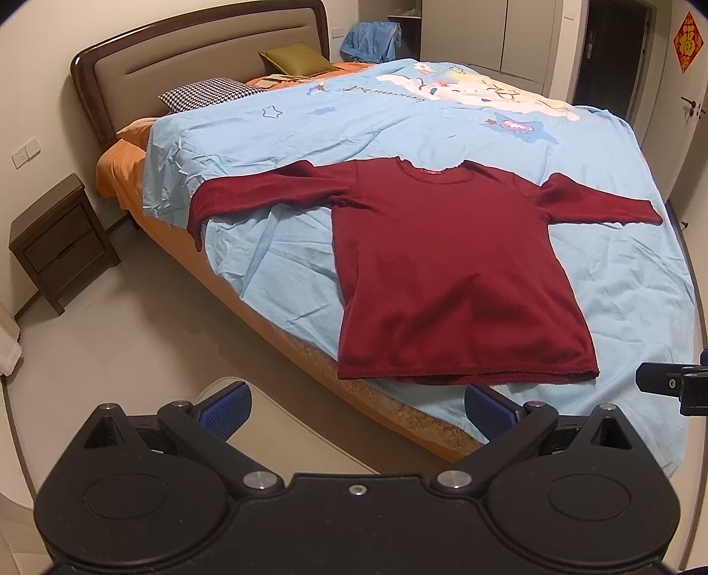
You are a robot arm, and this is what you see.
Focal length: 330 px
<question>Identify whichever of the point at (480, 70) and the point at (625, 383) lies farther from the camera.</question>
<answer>The point at (480, 70).</answer>
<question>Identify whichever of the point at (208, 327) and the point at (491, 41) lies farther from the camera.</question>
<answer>The point at (491, 41).</answer>
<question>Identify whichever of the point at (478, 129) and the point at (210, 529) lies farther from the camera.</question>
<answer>The point at (478, 129).</answer>
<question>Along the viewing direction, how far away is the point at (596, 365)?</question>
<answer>About 14.4 inches.</answer>
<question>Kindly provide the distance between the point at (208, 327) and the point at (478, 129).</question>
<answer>About 46.9 inches.</answer>
